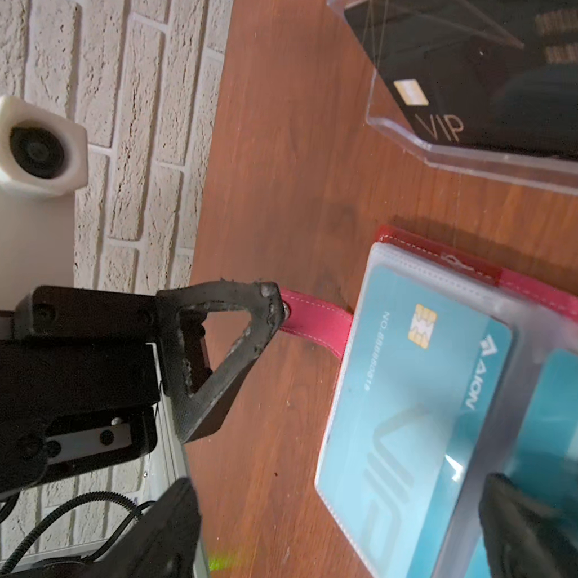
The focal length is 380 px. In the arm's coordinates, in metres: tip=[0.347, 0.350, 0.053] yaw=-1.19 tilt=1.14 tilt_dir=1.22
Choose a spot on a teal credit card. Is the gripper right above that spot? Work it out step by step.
Teal credit card: at (426, 358)
Going straight down, the gripper lands at: (420, 478)
Gap right in the image ≈ 0.004 m
Gap up in the image ≈ 0.032 m
Image right, in the arm's axes = (cos(yaw), sin(yaw)) = (cos(-1.19), sin(-1.19)) = (0.372, -0.928)
Image up, in the arm's axes = (-sin(yaw), cos(yaw)) = (0.928, 0.372)
Move = gap right × image right + gap up × image up = 0.004 × (0.372, -0.928) + 0.032 × (0.928, 0.372) = (0.031, 0.008) m
Target = tip + move = (0.347, 0.350) + (0.031, 0.008) = (0.378, 0.358) m
Distance to move = √(0.031² + 0.008²) = 0.032 m
Lined up (within 0.02 m)? 0.032 ≥ 0.02, so no
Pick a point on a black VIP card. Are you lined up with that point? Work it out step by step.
Black VIP card: at (550, 53)
Going straight down, the gripper lands at: (420, 478)
Gap right in the image ≈ 0.055 m
Gap up in the image ≈ 0.084 m
Image right, in the arm's axes = (cos(yaw), sin(yaw)) = (cos(-1.19), sin(-1.19)) = (0.372, -0.928)
Image up, in the arm's axes = (-sin(yaw), cos(yaw)) = (0.928, 0.372)
Move = gap right × image right + gap up × image up = 0.055 × (0.372, -0.928) + 0.084 × (0.928, 0.372) = (0.098, -0.020) m
Target = tip + move = (0.347, 0.350) + (0.098, -0.020) = (0.445, 0.330) m
Distance to move = √(0.098² + (-0.020)²) = 0.100 m
Lined up (within 0.02 m)? 0.100 ≥ 0.02, so no
